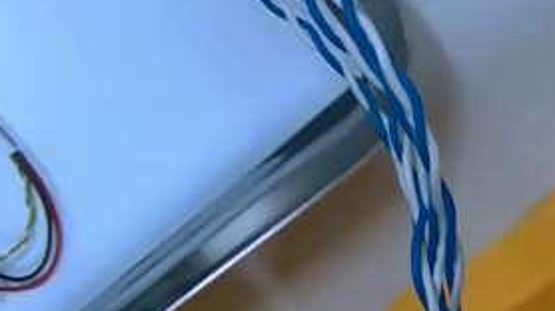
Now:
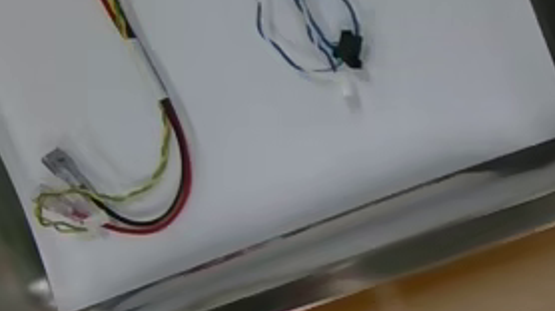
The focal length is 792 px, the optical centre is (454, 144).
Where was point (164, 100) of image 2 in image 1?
[15, 154]
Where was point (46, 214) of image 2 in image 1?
out of view
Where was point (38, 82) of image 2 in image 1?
out of view
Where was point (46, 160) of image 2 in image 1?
out of view
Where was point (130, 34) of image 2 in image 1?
out of view
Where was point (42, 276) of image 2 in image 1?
out of view
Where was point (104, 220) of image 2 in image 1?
out of view
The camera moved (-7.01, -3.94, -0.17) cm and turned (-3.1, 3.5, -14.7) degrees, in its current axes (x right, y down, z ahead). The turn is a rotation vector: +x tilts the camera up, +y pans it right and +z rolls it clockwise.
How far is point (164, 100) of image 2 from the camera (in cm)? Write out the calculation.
Match in image 1: (15, 154)
Lens distortion: small
Without the rotation = (15, 154) rotated by (3.1, -3.5, 14.7) degrees = (-34, -12)
Disparity in x = -34 - 164 = -198 px
Pixels from centre = -34 - 454 = -488 px
Depth = (focal length × move right - pixels from centre × move ahead) / disparity = (792 × (-7.01) - (-488) × (-0.17)) / (-198) = (-5551.92 - 82.96) / (-198) = -5634.88 / (-198) = 28.5 cm
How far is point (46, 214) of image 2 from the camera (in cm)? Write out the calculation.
Match in image 1: out of view, so can't triangulate
Depth by eye ≈ 29.9 cm
